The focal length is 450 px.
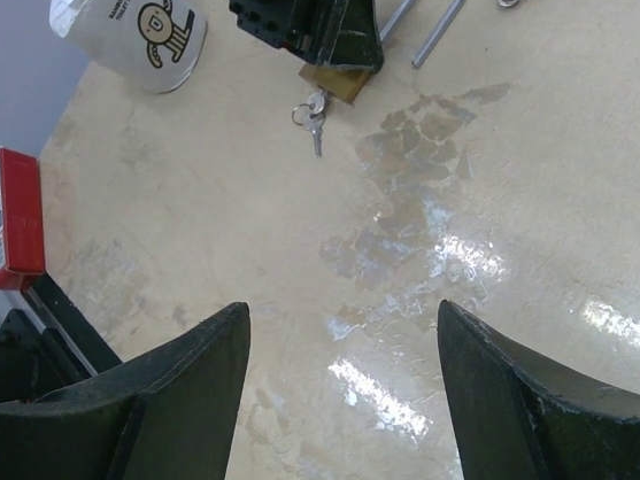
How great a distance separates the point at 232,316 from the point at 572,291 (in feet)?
0.65

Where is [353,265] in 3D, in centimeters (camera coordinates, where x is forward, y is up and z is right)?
(31.8, -1.8, 2.4)

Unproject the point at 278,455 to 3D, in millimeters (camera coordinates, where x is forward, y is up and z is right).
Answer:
(307, -148, -28)

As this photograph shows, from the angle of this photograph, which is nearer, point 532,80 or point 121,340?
point 532,80

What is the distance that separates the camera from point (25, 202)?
582 mm

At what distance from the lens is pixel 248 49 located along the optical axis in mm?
457

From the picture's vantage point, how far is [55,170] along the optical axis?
1.990 ft

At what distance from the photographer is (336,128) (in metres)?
0.36

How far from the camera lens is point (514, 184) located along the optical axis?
0.894 feet

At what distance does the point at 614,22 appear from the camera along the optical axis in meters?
0.27

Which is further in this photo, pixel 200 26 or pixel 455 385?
pixel 200 26

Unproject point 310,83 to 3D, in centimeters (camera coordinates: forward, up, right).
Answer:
(38.6, 13.1, -0.7)

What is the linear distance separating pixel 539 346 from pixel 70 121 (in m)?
0.63

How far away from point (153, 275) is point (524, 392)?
0.41m

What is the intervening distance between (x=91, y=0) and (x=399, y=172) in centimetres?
32.0

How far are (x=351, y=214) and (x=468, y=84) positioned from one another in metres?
0.12

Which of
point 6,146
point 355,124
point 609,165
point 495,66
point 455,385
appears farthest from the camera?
point 6,146

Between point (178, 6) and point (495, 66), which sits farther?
point (178, 6)

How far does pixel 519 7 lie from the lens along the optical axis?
1.005ft

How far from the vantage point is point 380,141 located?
33.7 centimetres

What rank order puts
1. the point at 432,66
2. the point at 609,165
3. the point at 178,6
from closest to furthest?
the point at 609,165
the point at 432,66
the point at 178,6

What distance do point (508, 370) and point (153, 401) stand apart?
0.07 meters

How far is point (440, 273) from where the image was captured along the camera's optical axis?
0.28 meters
